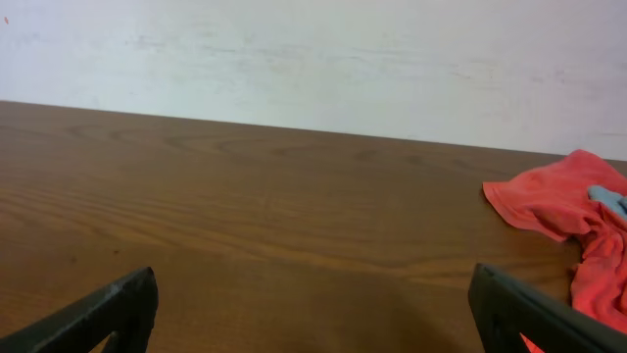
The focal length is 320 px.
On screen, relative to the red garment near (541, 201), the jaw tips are lower.
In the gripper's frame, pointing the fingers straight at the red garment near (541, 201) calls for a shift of 11 inches to the right and 5 inches down.
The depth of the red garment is 15 inches.
